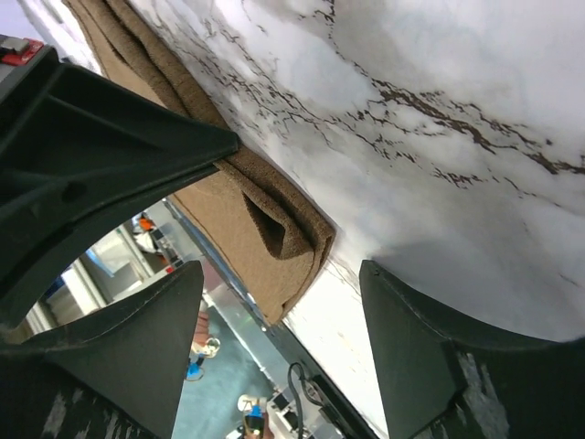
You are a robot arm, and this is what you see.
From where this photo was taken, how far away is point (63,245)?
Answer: 13.5 centimetres
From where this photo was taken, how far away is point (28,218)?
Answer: 11.3 centimetres
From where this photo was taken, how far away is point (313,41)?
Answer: 10.1 centimetres
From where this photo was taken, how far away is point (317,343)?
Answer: 29.8 centimetres
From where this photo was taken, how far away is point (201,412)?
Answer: 97.9 centimetres
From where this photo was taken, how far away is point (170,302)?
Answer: 11.1 centimetres
